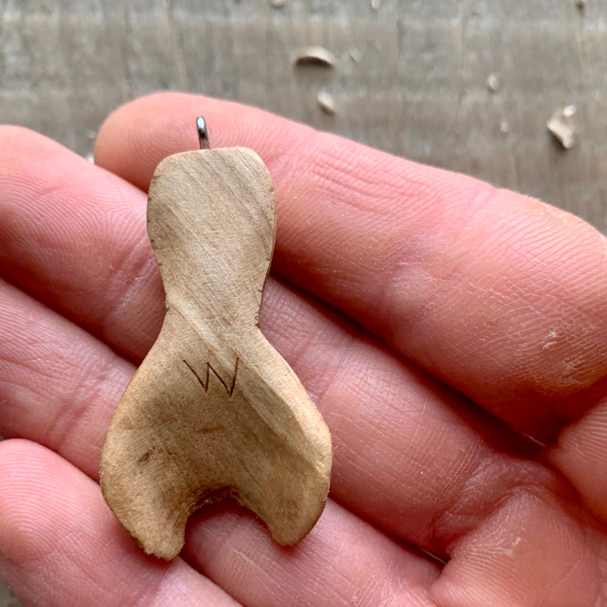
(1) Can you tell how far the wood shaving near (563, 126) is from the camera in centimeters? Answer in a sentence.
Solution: I'd say 16.3 cm.
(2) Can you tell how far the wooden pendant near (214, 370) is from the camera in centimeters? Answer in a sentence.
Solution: I'd say 13.0 cm.
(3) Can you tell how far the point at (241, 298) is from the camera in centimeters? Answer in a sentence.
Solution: I'd say 13.0 cm.
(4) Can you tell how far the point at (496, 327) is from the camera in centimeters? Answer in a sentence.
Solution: I'd say 12.9 cm.
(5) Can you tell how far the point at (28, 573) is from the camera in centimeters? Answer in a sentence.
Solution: I'd say 13.0 cm.
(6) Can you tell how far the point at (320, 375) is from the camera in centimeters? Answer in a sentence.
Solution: I'd say 13.7 cm.
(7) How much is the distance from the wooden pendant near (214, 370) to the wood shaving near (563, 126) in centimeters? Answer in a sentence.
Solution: They're about 7.1 cm apart.
